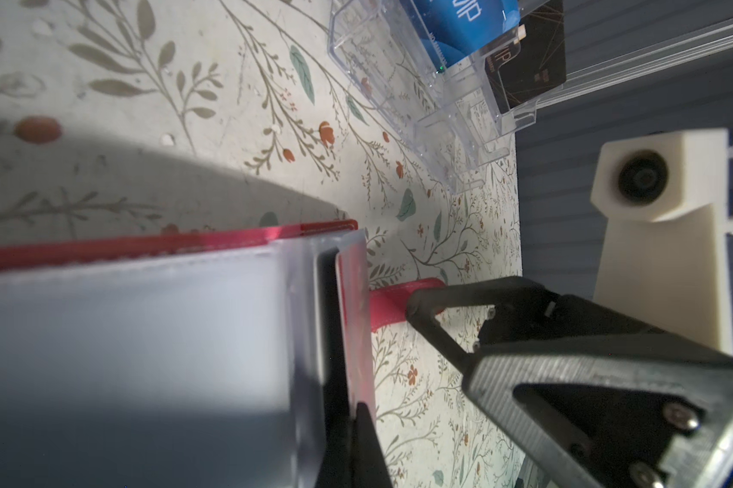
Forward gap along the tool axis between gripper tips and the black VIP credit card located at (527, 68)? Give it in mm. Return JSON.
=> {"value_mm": 205}
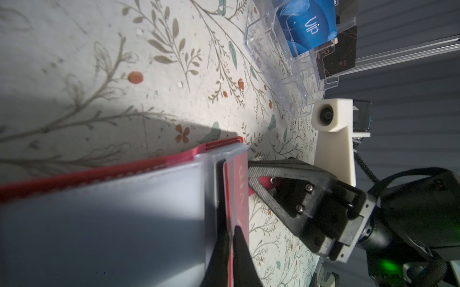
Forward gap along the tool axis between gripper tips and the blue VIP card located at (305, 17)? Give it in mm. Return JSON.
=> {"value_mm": 158}
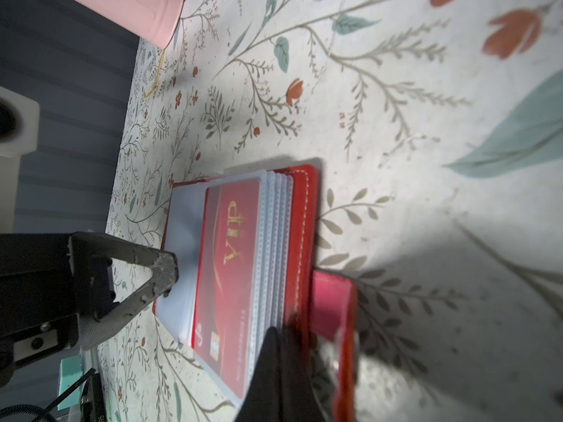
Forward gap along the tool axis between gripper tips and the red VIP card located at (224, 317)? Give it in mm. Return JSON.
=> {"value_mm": 10}
